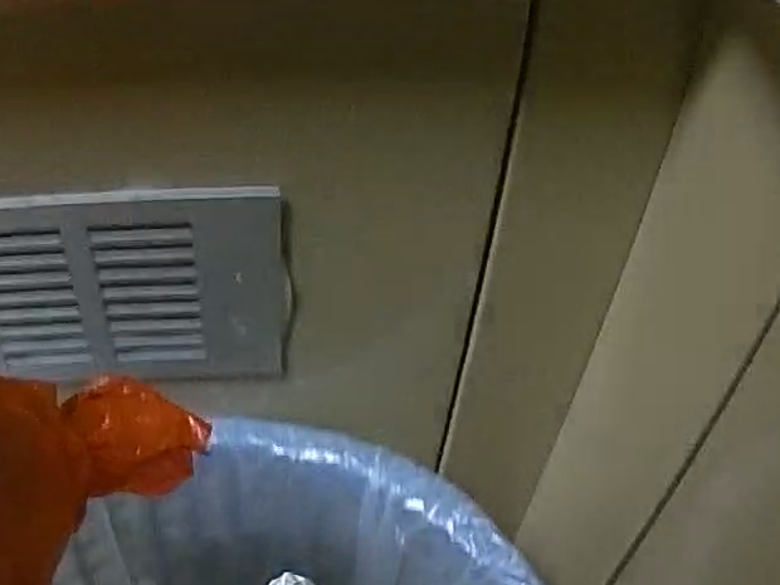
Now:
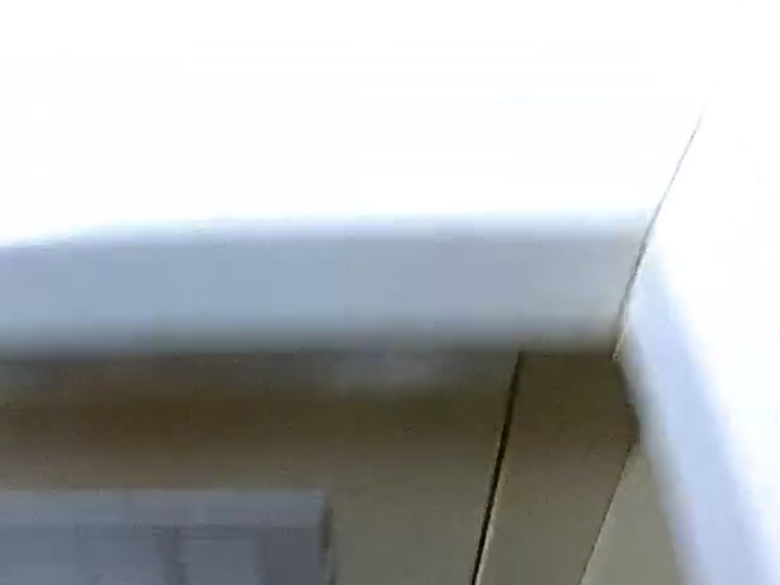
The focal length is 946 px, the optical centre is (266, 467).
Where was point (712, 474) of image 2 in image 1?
out of view
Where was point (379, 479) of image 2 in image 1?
[356, 147]
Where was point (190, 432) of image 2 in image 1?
[105, 76]
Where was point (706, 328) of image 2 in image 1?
out of view
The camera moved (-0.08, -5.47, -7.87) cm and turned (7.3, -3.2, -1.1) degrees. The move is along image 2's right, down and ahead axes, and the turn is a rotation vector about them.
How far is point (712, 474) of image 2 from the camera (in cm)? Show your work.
In image 1: out of view, so can't triangulate
Depth by eye ≈ 17.2 cm
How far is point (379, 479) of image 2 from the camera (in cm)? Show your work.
In image 1: (356, 147)
Lens distortion: too large to triangulate
Depth by eye ≈ 31.2 cm
